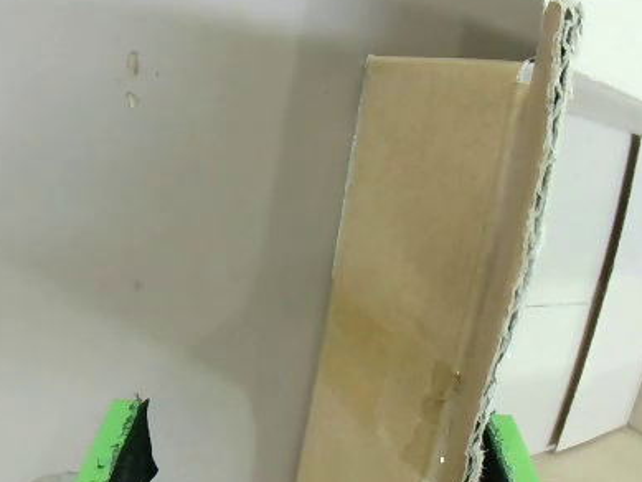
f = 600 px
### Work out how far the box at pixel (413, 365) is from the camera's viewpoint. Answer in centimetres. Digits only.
21.6

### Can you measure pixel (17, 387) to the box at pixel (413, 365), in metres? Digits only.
0.169

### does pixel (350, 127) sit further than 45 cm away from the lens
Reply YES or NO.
NO.

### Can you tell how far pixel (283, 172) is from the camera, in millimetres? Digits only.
268

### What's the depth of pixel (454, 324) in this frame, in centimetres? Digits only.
19.5

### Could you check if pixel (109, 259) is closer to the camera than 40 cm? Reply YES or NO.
YES.

